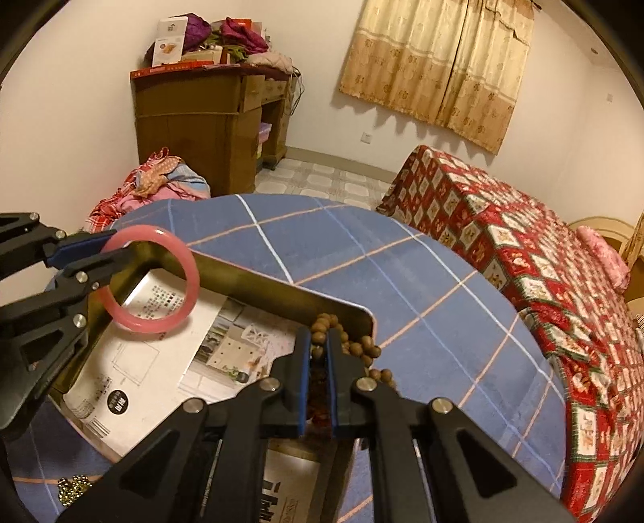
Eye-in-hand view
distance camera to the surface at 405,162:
126 centimeters
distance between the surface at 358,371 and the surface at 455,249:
73 centimeters
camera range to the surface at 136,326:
15 centimeters
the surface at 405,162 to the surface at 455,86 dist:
106 centimeters
